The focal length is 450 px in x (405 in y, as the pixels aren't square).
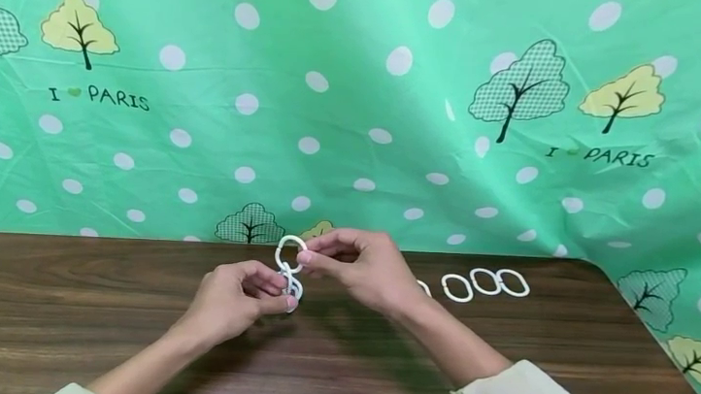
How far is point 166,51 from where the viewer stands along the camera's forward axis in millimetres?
463

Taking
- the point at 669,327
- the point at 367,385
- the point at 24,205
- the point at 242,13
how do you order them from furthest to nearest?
1. the point at 669,327
2. the point at 24,205
3. the point at 367,385
4. the point at 242,13

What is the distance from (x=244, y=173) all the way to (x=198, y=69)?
15.2 centimetres

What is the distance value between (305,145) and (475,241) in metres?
0.315

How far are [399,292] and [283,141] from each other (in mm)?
251

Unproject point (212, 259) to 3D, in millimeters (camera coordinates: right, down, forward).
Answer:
(-200, 100, 635)

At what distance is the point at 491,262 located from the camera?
762 mm

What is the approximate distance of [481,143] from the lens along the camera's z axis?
58.8 centimetres

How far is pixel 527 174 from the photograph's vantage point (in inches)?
25.45

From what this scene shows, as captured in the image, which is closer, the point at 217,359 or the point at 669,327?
the point at 217,359

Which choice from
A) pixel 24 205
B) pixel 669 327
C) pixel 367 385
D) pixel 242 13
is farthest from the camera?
pixel 669 327

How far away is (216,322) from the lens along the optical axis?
41.8 centimetres

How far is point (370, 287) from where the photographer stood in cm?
44.8

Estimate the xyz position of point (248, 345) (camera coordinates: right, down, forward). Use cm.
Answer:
(-12.1, 20.0, 52.1)

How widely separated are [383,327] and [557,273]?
30.8cm

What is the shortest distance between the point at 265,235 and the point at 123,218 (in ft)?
0.694

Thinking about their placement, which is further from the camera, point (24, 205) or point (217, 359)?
point (24, 205)

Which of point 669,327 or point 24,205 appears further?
point 669,327

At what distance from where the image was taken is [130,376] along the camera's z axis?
0.352 metres

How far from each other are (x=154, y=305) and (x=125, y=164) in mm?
208

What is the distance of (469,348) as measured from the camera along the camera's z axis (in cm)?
40.9

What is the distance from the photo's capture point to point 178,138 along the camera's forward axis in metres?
0.533

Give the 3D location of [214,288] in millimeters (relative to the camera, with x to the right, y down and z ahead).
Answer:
(-140, 105, 451)
